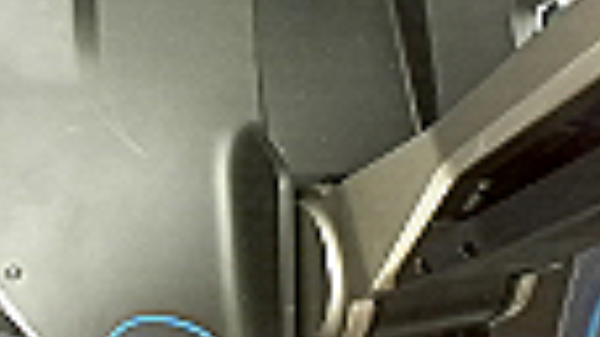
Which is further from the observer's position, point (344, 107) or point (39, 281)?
point (344, 107)

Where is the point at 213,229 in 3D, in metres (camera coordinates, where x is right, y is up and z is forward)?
(-0.065, -0.046, 0.353)

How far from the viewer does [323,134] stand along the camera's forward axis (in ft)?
1.461

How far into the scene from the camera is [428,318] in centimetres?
33.8

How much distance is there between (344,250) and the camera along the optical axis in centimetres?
30.2

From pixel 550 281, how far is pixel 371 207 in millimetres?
327

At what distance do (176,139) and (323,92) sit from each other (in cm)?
16.2

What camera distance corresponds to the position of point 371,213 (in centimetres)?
29.0

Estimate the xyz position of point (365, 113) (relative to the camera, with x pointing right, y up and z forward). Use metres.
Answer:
(0.064, 0.054, 0.471)

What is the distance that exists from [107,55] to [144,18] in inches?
1.65

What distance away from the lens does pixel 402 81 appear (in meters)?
0.500

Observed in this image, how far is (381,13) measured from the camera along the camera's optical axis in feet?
1.700

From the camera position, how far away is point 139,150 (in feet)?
1.129

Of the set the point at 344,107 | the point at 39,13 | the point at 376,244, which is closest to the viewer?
the point at 376,244

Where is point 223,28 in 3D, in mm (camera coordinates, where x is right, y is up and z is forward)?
(-62, 113, 393)

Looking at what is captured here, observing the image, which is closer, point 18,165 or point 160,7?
point 18,165

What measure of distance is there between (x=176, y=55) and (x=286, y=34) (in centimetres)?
12.9

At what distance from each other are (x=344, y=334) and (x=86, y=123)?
0.751 feet

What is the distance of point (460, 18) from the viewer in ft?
1.663

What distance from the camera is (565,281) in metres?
0.515

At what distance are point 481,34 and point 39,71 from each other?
0.423 metres

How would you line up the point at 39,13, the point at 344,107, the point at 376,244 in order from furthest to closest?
the point at 344,107 → the point at 39,13 → the point at 376,244
